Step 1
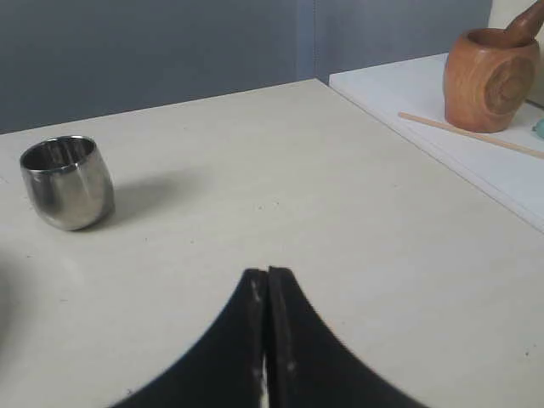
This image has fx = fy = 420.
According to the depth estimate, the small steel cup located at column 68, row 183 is 0.382 m from the camera.
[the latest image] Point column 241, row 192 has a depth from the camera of 0.461 m.
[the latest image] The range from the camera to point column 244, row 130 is 0.584 m.
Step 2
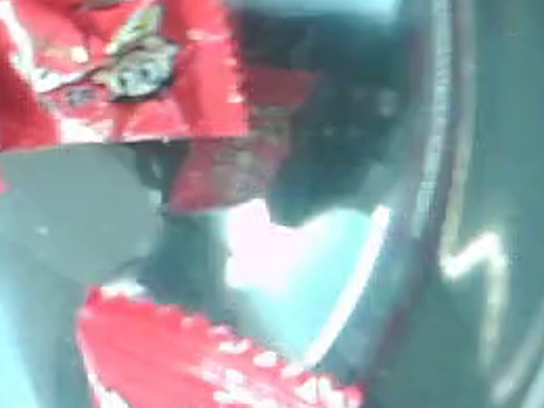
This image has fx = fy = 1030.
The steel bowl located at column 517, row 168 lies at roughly 0.150 m from the camera.
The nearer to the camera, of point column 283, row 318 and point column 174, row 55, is point column 174, row 55.
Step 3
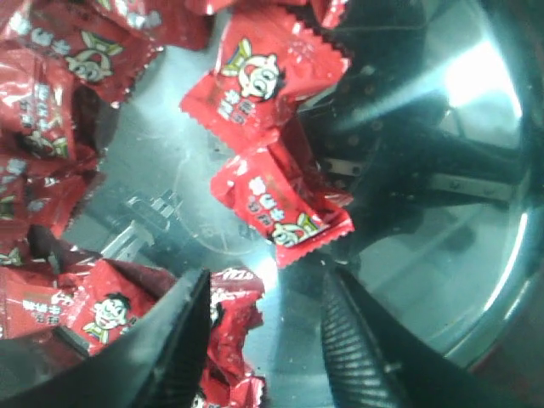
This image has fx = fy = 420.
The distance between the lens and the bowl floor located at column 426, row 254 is 0.130 m.
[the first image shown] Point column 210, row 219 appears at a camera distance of 0.424 m.
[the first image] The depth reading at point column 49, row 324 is 0.326 m.
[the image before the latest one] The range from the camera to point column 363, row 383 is 0.178 m.
